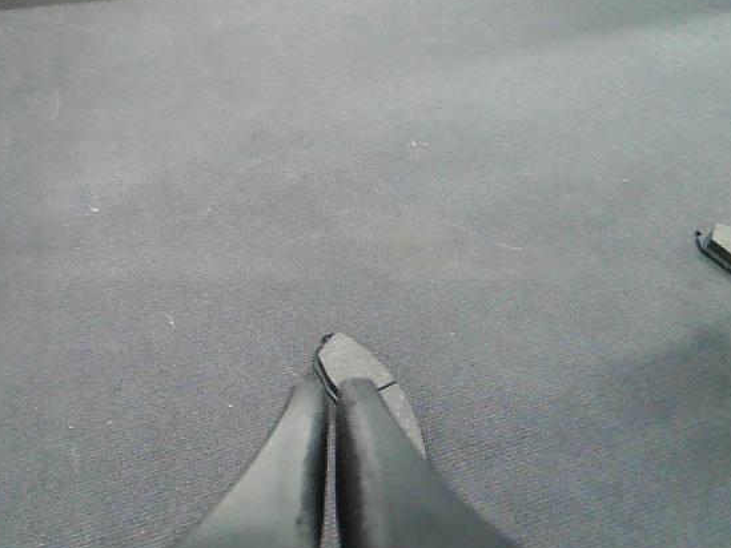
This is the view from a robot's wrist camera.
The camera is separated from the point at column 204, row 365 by 0.398 m.
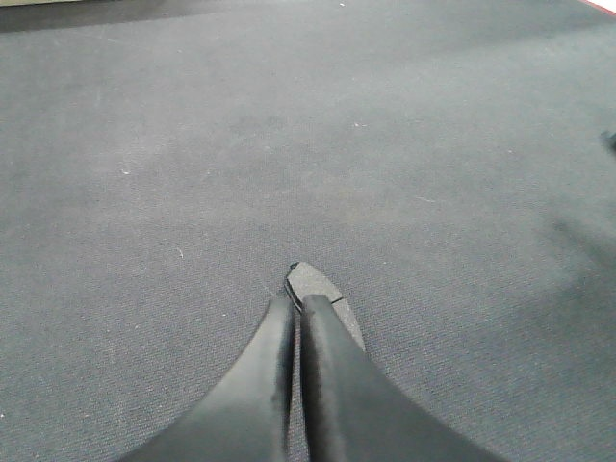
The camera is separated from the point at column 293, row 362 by 0.118 m.
